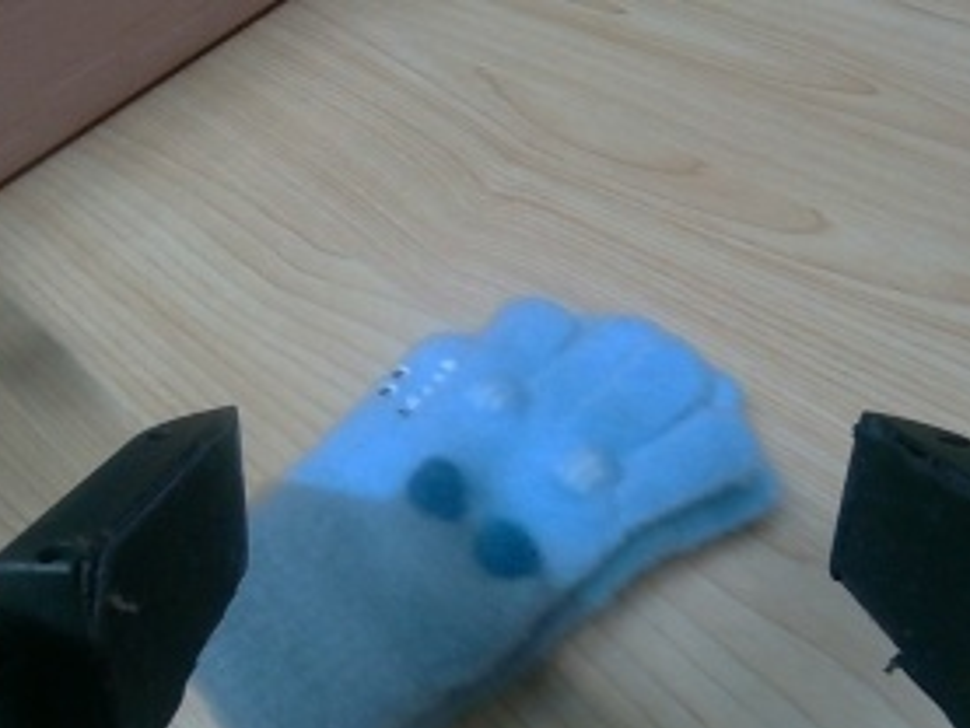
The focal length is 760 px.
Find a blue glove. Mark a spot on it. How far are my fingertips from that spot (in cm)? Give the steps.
Where the fingertips would meet: at (524, 463), depth ≈ 11.2 cm
Blue glove: at (513, 509), depth ≈ 15.9 cm
Ahead = object depth − fingertip depth = 15.9 − 11.2 = 4.7 cm
Right of the fingertips ≈ 0.1 cm
Down from the fingertips ≈ 1.2 cm
Straight-line distance = √(ahead² + right² + down²) = √(4.7² + 0.1² + 1.2²) = 4.9 cm
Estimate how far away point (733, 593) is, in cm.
16.6
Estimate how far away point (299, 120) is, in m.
0.28
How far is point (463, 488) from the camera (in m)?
0.16
